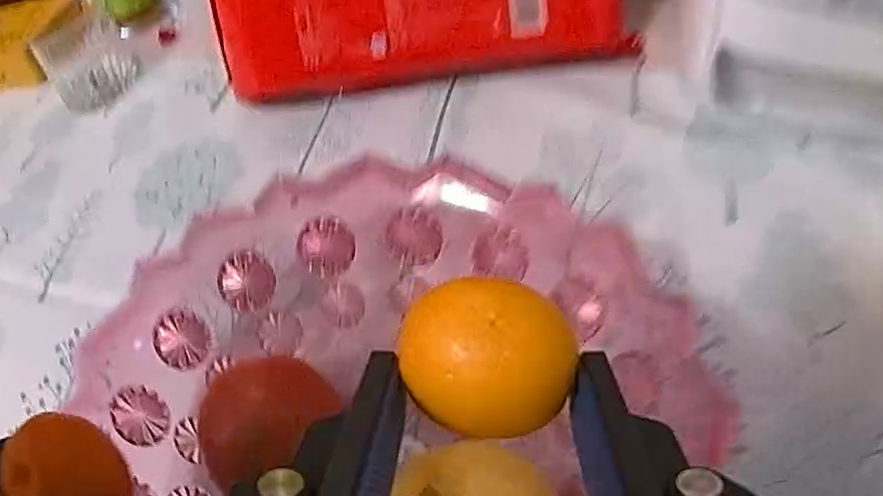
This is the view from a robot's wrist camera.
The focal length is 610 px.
If you nudge a selection box from the brighter orange @ (487,357) to the red apple on this image using arrow keys, do you press right or left?
A) left
B) right
Answer: A) left
If you scanned the image starting at its left edge, which would you reach last, the red apple or the brighter orange @ (487,357)?
A) the brighter orange
B) the red apple
Answer: A) the brighter orange
Would the red apple take up less of the picture if it were relocated to the brighter orange @ (487,357)'s position?
A) yes
B) no
Answer: B) no
